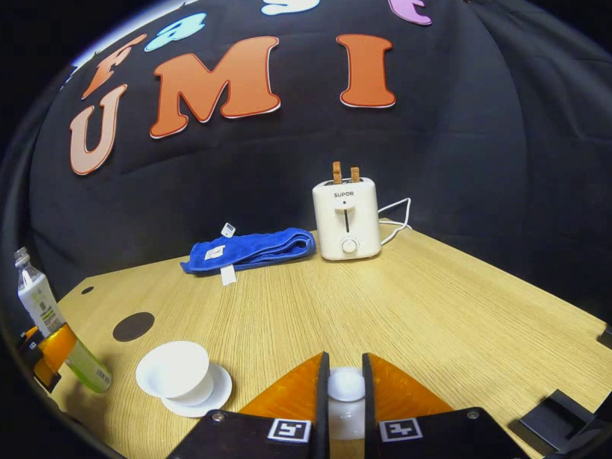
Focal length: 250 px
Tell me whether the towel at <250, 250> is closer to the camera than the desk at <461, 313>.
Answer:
no
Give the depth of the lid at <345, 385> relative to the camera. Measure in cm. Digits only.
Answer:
10.2
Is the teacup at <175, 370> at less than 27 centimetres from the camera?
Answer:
yes
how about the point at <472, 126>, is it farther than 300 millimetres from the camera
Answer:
yes
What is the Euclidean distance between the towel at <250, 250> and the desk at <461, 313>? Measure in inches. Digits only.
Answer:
18.8
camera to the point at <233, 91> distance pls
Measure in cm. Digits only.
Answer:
58.0
